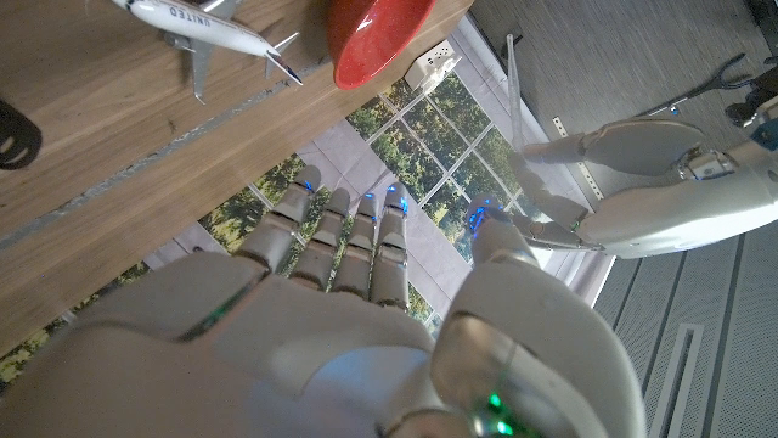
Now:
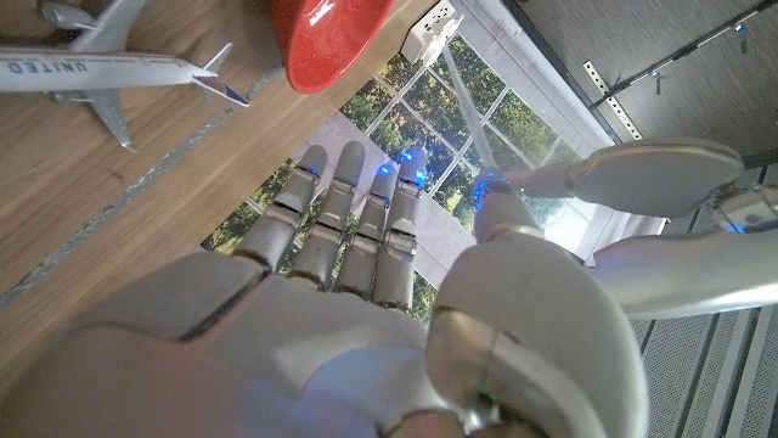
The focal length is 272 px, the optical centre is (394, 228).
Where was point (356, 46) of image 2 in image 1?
[384, 59]
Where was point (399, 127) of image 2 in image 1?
[397, 141]
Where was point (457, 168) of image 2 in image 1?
[445, 185]
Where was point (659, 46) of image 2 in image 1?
[613, 113]
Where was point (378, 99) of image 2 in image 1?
[381, 114]
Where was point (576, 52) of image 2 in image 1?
[547, 108]
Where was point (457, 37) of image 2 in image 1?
[453, 74]
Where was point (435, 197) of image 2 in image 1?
[424, 208]
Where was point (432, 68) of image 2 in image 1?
[429, 96]
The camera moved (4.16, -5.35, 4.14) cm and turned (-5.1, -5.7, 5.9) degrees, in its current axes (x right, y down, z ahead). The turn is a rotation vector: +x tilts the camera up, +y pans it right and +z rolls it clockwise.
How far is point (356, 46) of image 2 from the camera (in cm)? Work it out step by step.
Same point in image 1: (384, 59)
Lens distortion: small, but non-square pixels can throw off triangulation
Estimated depth ≈ 32.4 cm
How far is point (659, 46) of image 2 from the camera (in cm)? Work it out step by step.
Same point in image 1: (613, 113)
Lens distortion: small, but non-square pixels can throw off triangulation
Estimated depth ≈ 132.7 cm
